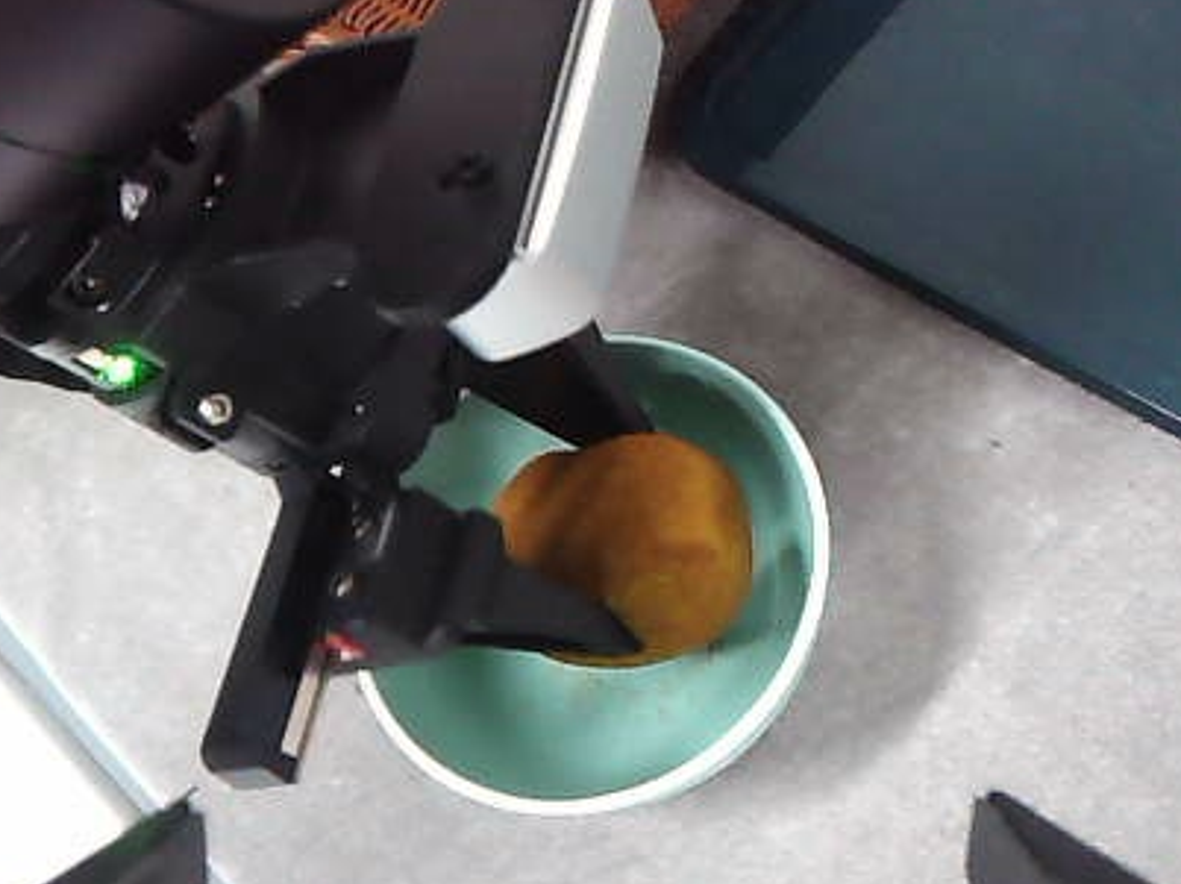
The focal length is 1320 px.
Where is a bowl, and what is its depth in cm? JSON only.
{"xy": [777, 656], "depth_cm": 30.4}
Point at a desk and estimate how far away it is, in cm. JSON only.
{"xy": [1032, 674], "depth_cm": 32.2}
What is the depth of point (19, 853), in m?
0.396
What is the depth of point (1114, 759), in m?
0.309
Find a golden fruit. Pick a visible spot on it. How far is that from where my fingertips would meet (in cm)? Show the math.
Where the fingertips would meet: pixel (597, 839), depth: about 12.3 cm
Golden fruit: pixel (630, 547), depth: about 29.0 cm
Forward = object depth - fingertip depth = 29.0 - 12.3 = 16.7 cm
Right of the fingertips: about 0.8 cm
Down from the fingertips: about -2.4 cm
Straight-line distance = sqrt(forward^2 + right^2 + down^2) = sqrt(16.7^2 + 0.8^2 + (-2.4)^2) = 16.9 cm
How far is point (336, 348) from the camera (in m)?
0.238
